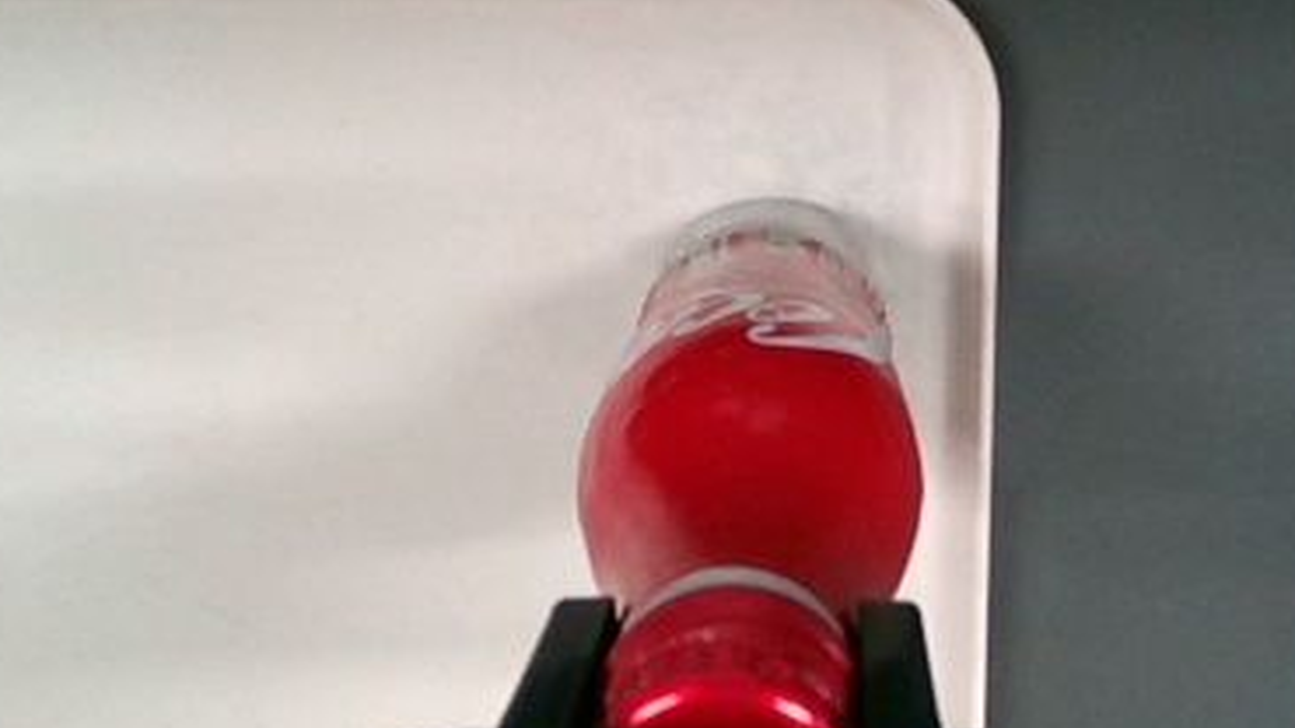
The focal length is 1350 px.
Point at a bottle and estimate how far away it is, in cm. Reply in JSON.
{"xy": [754, 442], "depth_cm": 17.0}
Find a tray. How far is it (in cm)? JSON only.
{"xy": [162, 428], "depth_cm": 30.4}
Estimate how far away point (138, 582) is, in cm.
31.0
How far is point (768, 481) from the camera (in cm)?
16.5
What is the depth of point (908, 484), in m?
0.182
